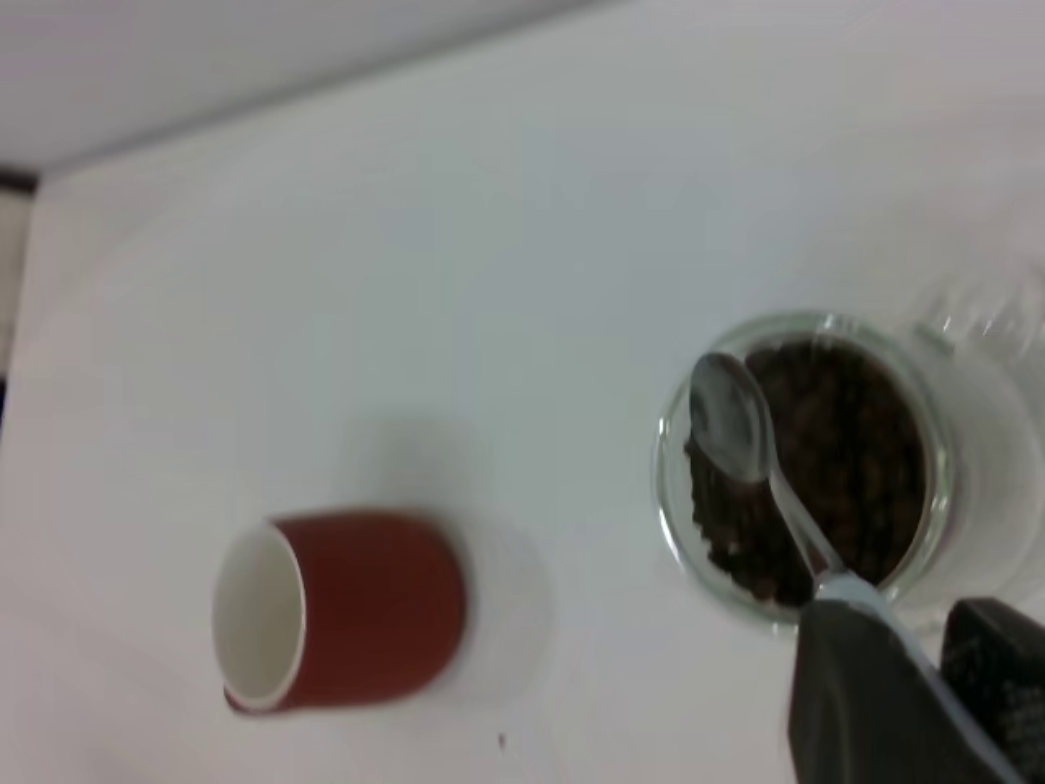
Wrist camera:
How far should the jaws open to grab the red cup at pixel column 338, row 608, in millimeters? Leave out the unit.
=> 111
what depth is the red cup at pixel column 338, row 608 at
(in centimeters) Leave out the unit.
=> 40.2
